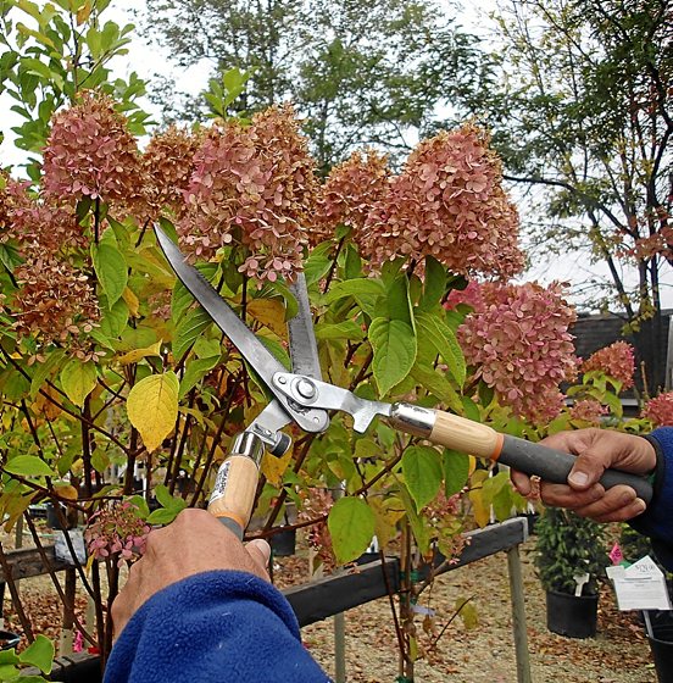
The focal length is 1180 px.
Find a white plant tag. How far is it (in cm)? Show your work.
Location: (641, 587)
Opposite edges: (611, 577), (669, 600)
Size in pixels = √((669 - 611)² + (600 - 577)²) = 62 px
Physical size ≈ 12.0 cm
Depth = focal length × physical size / size in pixels = 1180 × 12.0 / 62 = 228.4 cm
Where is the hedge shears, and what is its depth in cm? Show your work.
Location: (327, 398)
Opposite edges: (159, 244), (649, 500)
Size in pixels = √((649 - 159)² + (500 - 244)²) = 553 px
Physical size ≈ 53.3 cm
Depth = focal length × physical size / size in pixels = 1180 × 53.3 / 553 = 113.7 cm
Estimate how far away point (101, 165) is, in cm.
114.0
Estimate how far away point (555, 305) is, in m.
1.26
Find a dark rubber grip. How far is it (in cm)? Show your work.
Location: (562, 466)
Opposite edges: (502, 450), (651, 490)
Size in pixels = √((651 - 502)² + (490 - 450)²) = 154 px
Physical size ≈ 15.3 cm
Depth = focal length × physical size / size in pixels = 1180 × 15.3 / 154 = 117.2 cm
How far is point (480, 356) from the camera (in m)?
1.26
